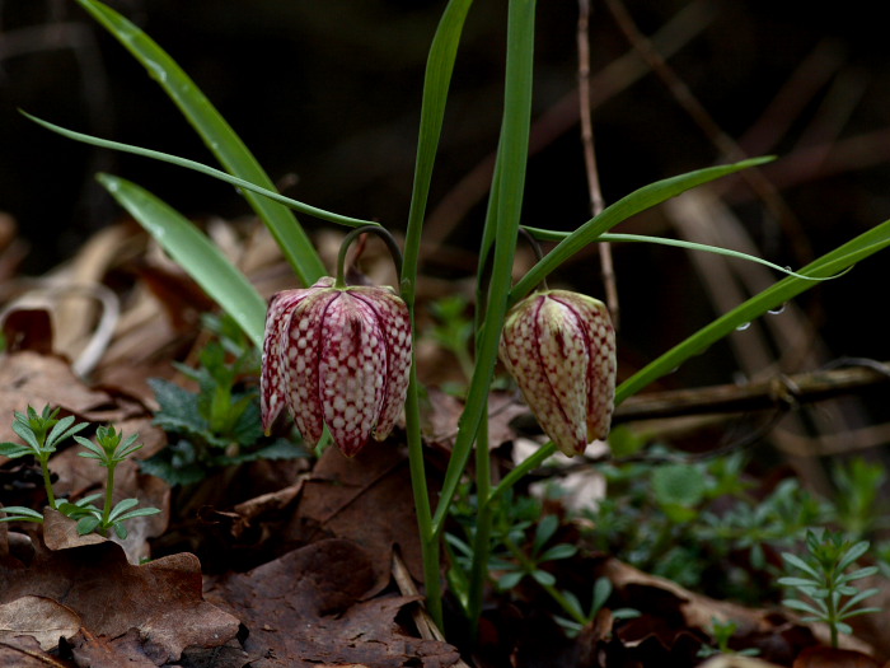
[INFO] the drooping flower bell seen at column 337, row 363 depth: 31.5 centimeters.
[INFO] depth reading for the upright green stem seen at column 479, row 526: 35.6 centimeters.
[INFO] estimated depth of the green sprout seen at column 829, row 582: 36.1 centimeters.
